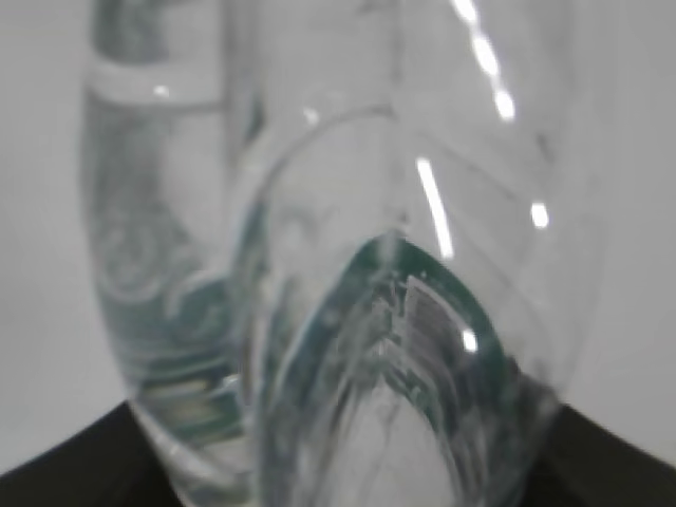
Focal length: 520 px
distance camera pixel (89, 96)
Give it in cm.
About 25.7 centimeters.

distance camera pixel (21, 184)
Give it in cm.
About 23.9 centimeters.

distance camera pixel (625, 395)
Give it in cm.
About 25.6 centimeters.

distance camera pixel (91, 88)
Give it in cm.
About 25.7 centimeters.

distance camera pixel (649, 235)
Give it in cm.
About 25.4 centimeters.

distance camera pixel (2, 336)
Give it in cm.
About 24.1 centimeters.

